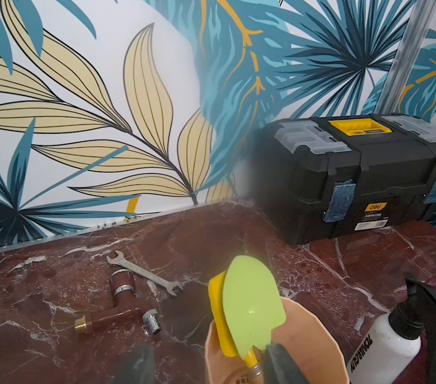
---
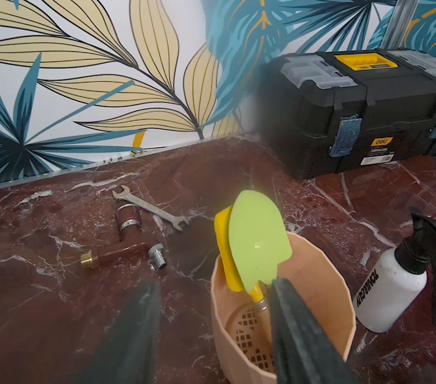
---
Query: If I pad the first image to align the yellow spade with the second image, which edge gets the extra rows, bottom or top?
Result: bottom
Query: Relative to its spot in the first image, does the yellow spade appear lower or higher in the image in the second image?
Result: higher
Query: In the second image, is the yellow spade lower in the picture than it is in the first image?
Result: no
